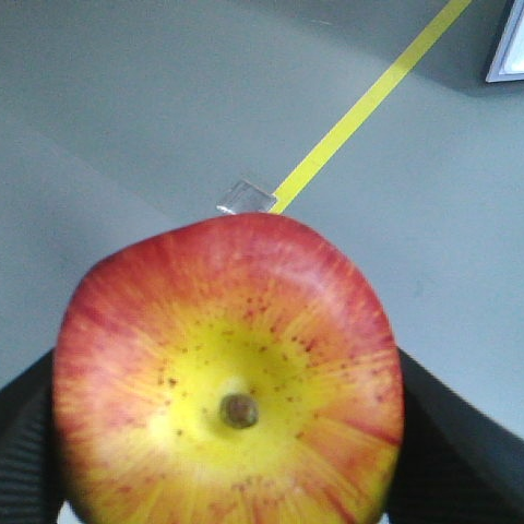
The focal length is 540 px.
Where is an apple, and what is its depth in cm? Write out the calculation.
Location: (228, 379)
Endpoints: (55, 368), (399, 368)
Size in pixels = 399 − 55 = 344 px
Actual size ≈ 6.2 cm
Depth = focal length × actual size ÷ size in pixels = 540 × 6.2 ÷ 344 = 9.7 cm
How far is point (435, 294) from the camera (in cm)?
117.6
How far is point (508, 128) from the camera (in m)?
1.38
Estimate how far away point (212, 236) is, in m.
0.10
